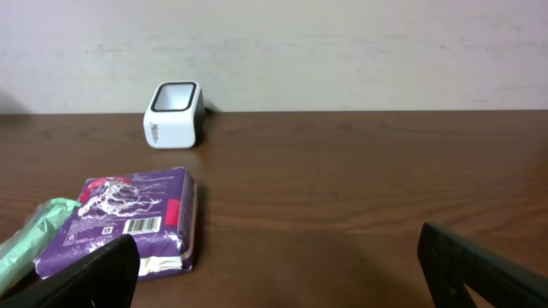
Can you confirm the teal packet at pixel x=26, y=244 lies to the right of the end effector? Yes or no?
No.

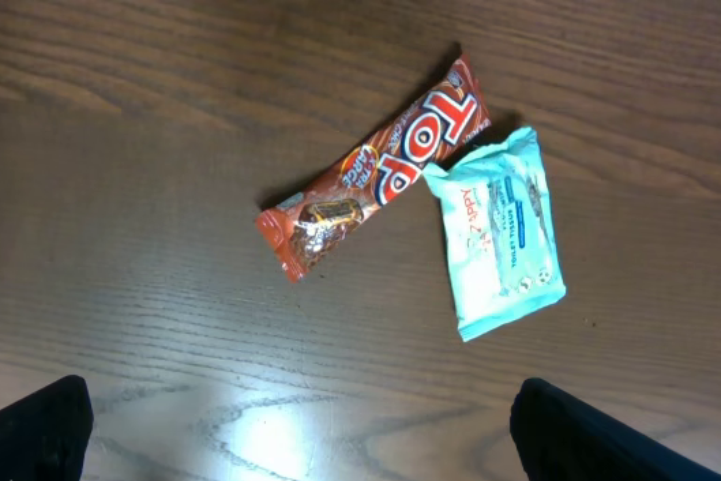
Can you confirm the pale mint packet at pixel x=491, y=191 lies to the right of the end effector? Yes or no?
Yes.

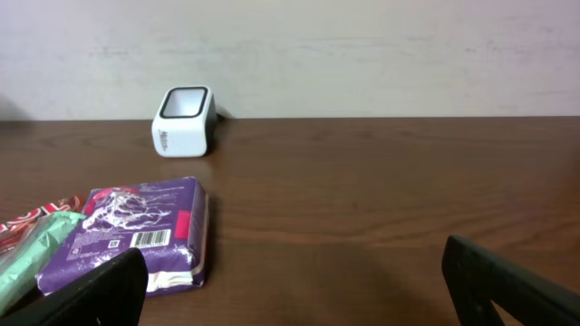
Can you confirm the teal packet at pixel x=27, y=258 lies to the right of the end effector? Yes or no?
No.

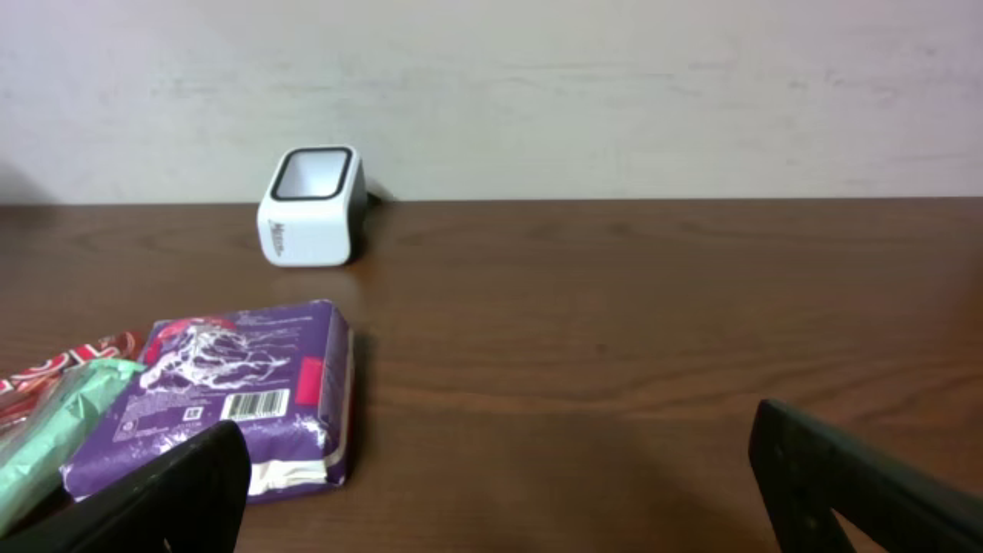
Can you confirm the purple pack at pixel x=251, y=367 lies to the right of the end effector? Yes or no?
No.

